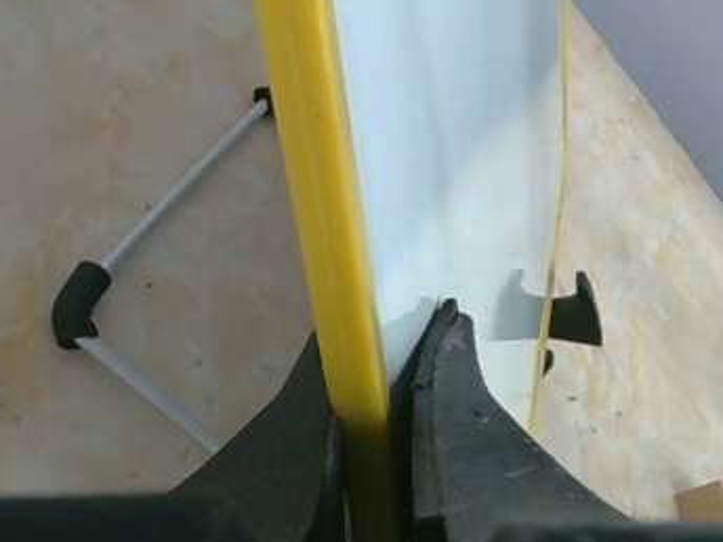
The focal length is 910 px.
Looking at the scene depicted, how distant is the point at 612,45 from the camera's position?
28.94 inches

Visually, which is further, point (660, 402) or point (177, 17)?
point (660, 402)

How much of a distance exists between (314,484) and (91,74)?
252mm

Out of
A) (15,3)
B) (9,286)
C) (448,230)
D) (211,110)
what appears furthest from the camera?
(211,110)

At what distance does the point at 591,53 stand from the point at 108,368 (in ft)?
1.59

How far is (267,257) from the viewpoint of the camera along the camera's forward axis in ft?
1.07

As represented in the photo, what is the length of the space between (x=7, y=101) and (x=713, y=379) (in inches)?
16.73

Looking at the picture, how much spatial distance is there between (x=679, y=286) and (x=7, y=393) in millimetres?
438

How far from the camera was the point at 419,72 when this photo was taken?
0.13 meters

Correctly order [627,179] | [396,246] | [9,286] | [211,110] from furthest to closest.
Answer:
[627,179] → [211,110] → [9,286] → [396,246]

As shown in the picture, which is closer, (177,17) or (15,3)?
(15,3)

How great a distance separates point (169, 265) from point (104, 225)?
0.080 feet

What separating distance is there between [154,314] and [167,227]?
33mm

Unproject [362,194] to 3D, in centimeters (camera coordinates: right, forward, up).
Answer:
(0.0, 9.9, 0.8)

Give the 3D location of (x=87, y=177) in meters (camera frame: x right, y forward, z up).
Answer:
(-0.085, 0.284, 0.029)

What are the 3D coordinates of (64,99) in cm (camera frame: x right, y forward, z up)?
(-9.5, 29.1, 5.5)

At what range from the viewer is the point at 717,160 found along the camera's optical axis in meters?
0.75

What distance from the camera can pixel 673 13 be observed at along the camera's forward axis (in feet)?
2.31

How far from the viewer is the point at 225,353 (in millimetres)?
293

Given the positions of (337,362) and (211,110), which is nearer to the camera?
(337,362)

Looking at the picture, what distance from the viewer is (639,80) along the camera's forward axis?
74.0cm

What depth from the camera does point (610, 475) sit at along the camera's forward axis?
415 mm

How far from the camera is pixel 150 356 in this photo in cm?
27.3
